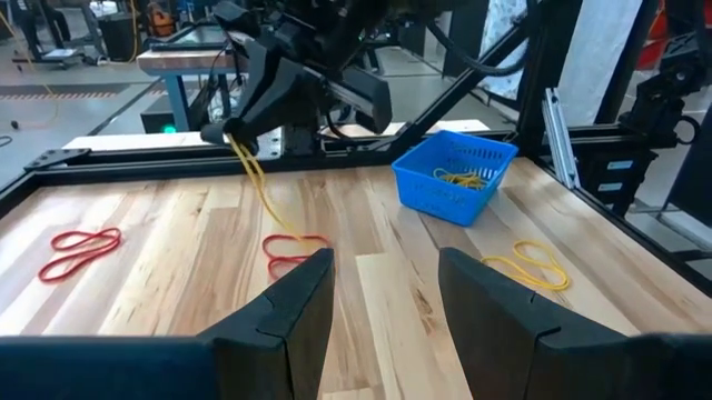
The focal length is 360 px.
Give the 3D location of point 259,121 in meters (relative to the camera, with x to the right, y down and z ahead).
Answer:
(-0.079, -0.066, 0.290)

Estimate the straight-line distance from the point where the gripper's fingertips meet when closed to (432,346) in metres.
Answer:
0.204

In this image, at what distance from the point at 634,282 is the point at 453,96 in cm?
31.8

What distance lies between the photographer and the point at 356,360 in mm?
273

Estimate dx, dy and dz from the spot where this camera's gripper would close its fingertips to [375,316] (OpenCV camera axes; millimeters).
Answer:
(5, 78, 200)

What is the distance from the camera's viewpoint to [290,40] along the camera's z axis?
285 millimetres

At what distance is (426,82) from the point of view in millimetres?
3734

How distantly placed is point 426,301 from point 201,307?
0.654 ft

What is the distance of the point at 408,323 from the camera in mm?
303

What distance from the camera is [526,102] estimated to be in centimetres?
54.8

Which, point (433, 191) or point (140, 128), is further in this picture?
point (140, 128)

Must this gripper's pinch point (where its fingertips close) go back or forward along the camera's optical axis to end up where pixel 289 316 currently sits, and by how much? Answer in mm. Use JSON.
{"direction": "back", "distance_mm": 45}

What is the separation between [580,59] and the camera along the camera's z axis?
7.970ft

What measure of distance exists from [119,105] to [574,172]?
4.017m

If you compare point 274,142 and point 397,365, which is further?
point 274,142

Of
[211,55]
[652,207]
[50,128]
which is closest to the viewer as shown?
[211,55]

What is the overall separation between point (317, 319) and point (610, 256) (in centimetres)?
40.8

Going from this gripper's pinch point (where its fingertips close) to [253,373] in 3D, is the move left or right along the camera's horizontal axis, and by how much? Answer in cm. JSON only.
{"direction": "left", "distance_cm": 2.3}

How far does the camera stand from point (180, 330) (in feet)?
0.967

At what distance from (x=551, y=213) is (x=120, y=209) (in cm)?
53.6

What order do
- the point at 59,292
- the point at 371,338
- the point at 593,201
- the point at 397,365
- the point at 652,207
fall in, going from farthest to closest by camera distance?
the point at 652,207
the point at 593,201
the point at 59,292
the point at 371,338
the point at 397,365

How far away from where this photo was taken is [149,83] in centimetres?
402.8

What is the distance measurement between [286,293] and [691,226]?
248.4 cm

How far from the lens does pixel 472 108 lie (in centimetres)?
352.4

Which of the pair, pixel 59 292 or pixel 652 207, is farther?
pixel 652 207

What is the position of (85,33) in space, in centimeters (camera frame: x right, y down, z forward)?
(-368.4, -228.3, 480.5)

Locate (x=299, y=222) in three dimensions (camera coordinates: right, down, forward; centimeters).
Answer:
(-6.9, 2.3, 42.6)
